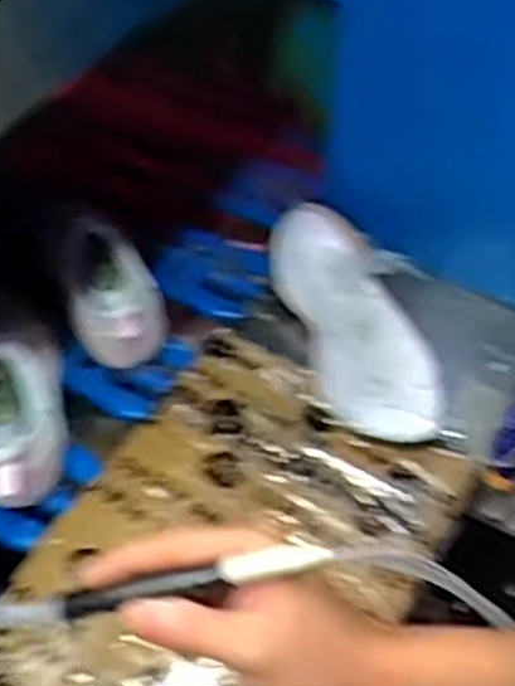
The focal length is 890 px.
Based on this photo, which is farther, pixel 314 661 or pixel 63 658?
pixel 63 658

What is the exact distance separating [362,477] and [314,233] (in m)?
0.23

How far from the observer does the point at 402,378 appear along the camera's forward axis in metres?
0.72

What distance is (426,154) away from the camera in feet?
2.79

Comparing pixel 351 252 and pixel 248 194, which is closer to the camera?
pixel 351 252

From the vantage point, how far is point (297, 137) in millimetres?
945

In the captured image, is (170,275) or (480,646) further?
(170,275)

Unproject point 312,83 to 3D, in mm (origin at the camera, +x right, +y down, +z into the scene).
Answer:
(54, -254, 860)

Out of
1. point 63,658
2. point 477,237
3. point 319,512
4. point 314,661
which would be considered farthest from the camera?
point 477,237

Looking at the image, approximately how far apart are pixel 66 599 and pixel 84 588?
11mm

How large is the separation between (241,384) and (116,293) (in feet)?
0.43

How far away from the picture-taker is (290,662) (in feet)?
1.36

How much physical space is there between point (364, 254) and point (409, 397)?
152mm

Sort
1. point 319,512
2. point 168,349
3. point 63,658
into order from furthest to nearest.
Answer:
point 168,349 → point 319,512 → point 63,658

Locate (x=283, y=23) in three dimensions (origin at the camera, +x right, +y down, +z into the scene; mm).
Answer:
(25, -300, 822)

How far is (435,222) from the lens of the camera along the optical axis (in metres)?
0.92

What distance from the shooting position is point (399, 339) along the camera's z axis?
0.75 meters

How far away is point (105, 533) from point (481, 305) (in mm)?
391

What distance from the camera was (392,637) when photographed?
1.434 ft

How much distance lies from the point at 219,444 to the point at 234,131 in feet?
1.45

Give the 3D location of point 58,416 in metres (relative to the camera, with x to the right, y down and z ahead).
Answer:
(-0.157, 0.057, 0.706)

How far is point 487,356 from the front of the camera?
30.31 inches

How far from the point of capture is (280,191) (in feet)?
3.20
